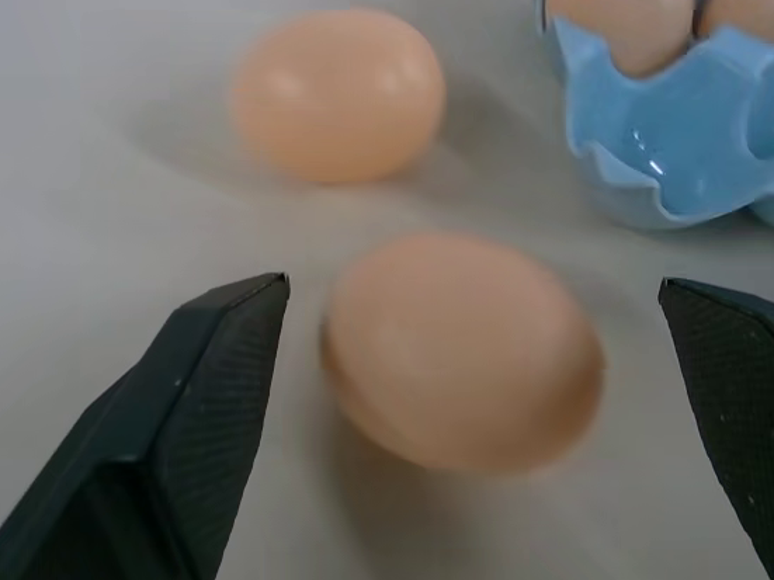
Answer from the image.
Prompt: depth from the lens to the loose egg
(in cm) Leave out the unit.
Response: 8.0

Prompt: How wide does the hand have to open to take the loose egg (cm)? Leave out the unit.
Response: 4.6

